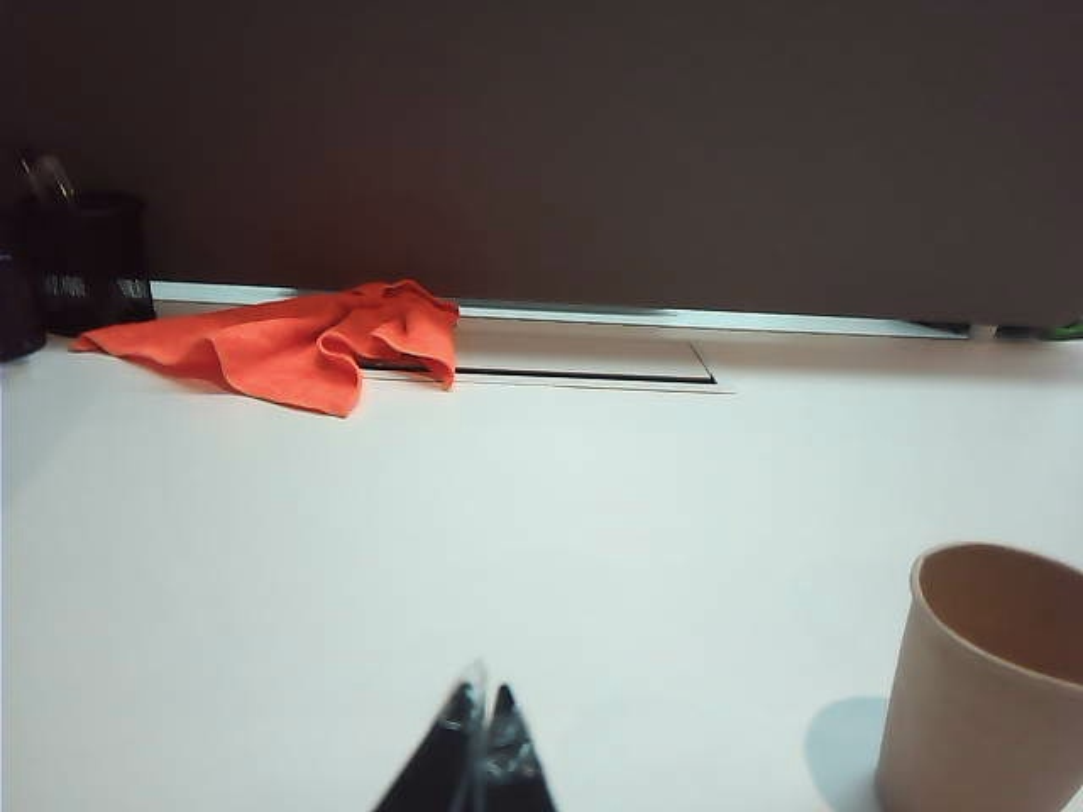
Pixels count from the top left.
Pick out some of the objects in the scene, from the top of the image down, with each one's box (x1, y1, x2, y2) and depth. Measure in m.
1. black mesh pen holder: [17, 191, 156, 335], 0.595 m
2. red cloth: [71, 281, 459, 416], 0.587 m
3. brown paper cup: [877, 543, 1083, 812], 0.229 m

